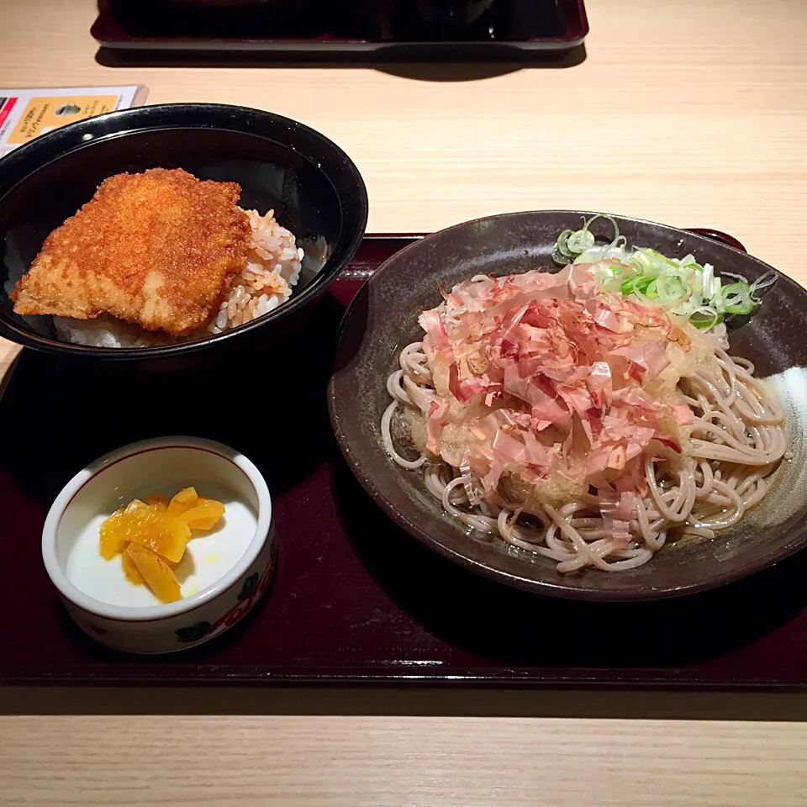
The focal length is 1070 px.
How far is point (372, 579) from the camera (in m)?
0.426
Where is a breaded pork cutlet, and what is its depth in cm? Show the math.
Location: (142, 252)
Edge pixels: (11, 294), (248, 218)
Span in the image = √((248 - 11)² + (294 - 218)²) = 249 px
True span ≈ 10.5 cm
Distance from the camera = focal length × true span / span in the image = 1070 × 10.5 / 249 = 45.1 cm
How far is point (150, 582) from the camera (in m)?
0.402
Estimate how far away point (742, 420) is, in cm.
47.4
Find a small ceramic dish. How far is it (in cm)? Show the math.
Location: (205, 560)
Edge pixels: (57, 588), (271, 503)
Span in the image = √((271 - 57)² + (588 - 503)²) = 230 px
True span ≈ 8.9 cm
Distance from the camera = focal length × true span / span in the image = 1070 × 8.9 / 230 = 41.4 cm
